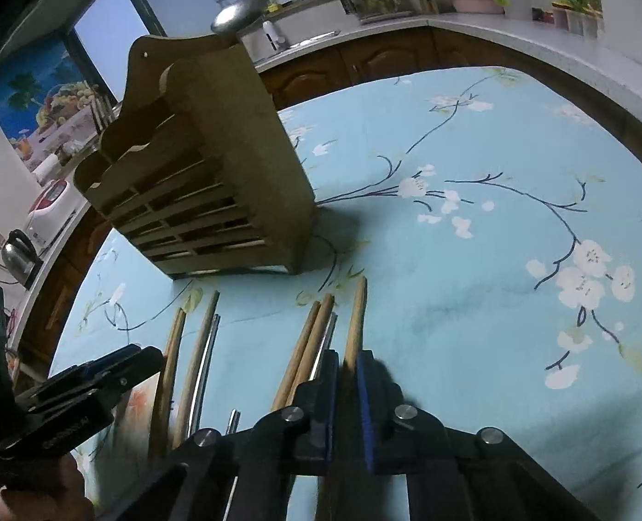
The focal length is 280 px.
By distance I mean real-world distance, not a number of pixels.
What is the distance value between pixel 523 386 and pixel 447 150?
0.602 ft

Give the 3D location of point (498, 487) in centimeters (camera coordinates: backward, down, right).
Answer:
(-3.7, 4.9, 3.8)

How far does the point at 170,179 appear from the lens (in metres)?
0.13

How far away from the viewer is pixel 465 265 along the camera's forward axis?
5.25 inches

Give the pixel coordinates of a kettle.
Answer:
[17, 255]

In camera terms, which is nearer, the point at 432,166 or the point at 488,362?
the point at 488,362

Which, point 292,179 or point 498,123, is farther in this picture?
point 498,123

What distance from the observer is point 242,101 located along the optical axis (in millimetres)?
129

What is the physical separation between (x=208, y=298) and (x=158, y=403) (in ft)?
0.28

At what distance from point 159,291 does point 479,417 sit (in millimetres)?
265

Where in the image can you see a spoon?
(237, 14)

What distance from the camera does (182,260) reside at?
204 millimetres

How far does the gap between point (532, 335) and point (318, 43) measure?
1150mm

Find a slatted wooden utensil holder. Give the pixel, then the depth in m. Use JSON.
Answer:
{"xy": [210, 190], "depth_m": 0.137}

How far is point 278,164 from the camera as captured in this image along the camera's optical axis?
0.531ft

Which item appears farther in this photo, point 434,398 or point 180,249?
point 180,249

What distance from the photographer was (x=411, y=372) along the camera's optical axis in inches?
4.42

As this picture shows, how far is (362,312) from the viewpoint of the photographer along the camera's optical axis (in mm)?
141

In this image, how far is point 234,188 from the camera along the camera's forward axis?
0.13 m

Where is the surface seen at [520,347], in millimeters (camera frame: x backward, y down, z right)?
(-97, 37, 86)
